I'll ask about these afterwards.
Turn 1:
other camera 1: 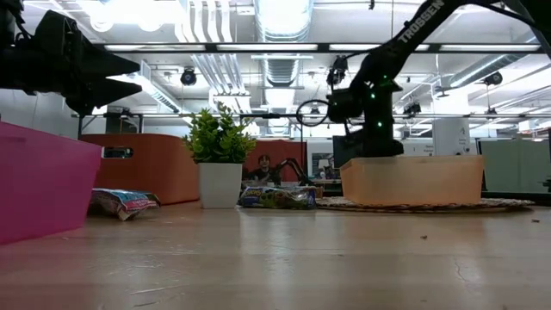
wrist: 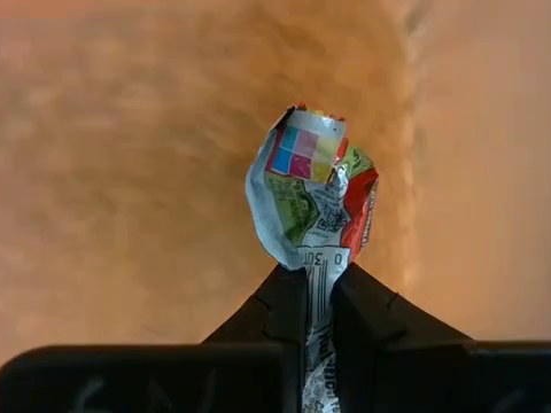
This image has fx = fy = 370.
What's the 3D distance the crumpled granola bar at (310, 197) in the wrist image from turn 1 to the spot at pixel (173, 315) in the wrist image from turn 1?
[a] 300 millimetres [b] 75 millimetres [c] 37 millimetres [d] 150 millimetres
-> [b]
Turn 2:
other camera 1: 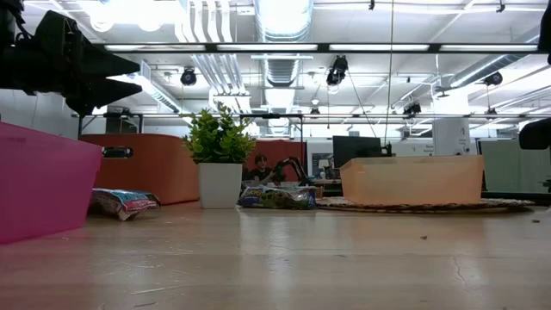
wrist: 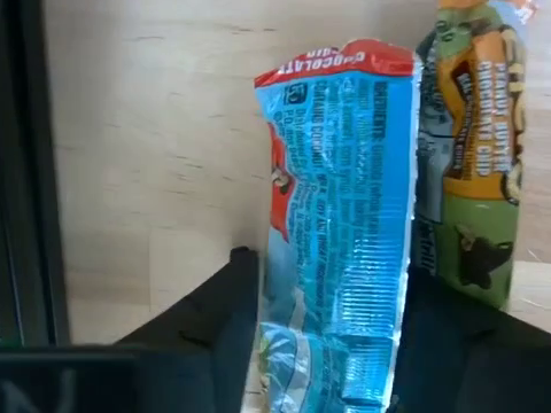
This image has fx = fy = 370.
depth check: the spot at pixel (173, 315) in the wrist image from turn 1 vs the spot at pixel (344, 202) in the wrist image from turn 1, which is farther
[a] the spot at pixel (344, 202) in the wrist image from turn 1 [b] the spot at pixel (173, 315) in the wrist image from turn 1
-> [b]
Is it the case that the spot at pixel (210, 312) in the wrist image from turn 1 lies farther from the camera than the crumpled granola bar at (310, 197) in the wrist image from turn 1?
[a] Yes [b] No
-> [a]
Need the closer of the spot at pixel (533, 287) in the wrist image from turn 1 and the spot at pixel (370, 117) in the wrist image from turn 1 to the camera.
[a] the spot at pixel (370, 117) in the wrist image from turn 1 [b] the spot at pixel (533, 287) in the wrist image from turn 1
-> [a]
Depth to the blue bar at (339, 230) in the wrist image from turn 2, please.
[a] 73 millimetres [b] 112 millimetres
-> [a]
